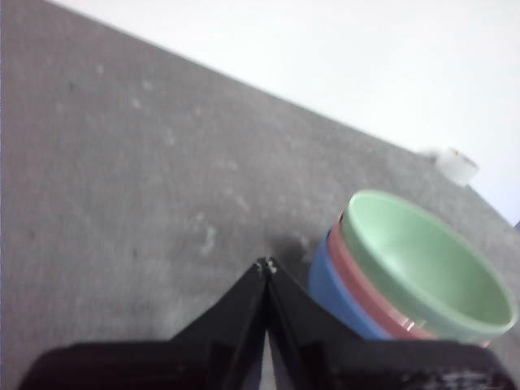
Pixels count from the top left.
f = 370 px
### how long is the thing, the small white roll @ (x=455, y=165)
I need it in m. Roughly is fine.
Maybe 0.12 metres.

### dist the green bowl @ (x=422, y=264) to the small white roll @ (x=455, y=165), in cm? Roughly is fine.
80 centimetres

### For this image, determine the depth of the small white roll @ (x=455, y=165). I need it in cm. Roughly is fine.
Around 105 centimetres.

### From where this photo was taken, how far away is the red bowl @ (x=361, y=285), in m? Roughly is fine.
0.25 metres, roughly.

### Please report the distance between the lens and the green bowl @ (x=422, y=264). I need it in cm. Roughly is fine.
Roughly 37 centimetres from the viewpoint.

